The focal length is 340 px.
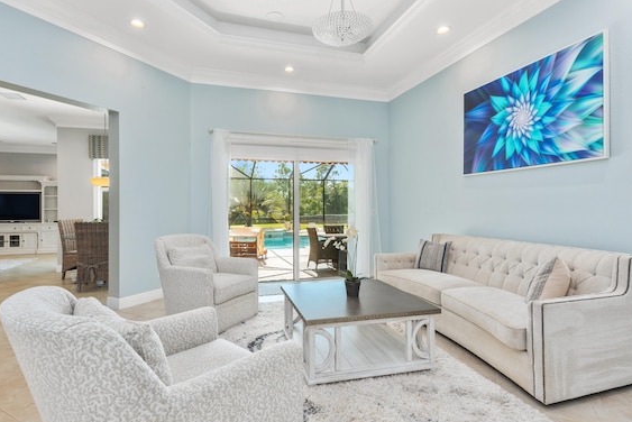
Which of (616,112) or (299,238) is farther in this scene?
(299,238)

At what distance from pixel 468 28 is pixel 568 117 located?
1475 millimetres

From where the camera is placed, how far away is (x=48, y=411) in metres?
0.97

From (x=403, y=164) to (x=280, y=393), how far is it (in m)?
4.30

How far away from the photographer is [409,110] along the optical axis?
4928 mm

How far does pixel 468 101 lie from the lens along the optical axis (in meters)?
3.80

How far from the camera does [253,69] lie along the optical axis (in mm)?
4484

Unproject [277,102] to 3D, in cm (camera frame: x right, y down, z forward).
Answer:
(-57, -160, 490)

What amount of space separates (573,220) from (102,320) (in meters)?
3.28

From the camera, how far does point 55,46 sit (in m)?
3.05

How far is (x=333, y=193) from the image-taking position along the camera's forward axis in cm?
533

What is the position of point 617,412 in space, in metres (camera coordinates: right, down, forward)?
(1.66, 1.11, 1.95)

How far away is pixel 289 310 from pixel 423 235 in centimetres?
250

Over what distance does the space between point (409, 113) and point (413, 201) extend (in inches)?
50.5

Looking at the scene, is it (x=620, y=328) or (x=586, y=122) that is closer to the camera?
(x=620, y=328)

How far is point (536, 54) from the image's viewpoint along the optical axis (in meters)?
3.06

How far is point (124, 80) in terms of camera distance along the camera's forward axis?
3704mm

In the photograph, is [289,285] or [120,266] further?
[120,266]

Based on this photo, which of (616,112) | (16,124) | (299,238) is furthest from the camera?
(16,124)

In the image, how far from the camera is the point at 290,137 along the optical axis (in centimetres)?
500

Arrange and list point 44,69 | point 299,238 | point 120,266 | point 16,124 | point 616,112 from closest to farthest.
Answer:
point 616,112 → point 44,69 → point 120,266 → point 299,238 → point 16,124

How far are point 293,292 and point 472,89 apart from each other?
295 cm

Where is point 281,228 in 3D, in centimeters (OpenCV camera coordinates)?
(-54, 26, 517)
